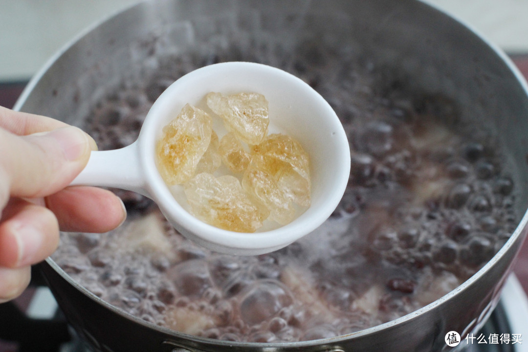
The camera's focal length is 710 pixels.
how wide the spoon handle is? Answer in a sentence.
I'd estimate 0.5 inches.

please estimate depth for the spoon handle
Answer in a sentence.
It's about 9.1 inches away.

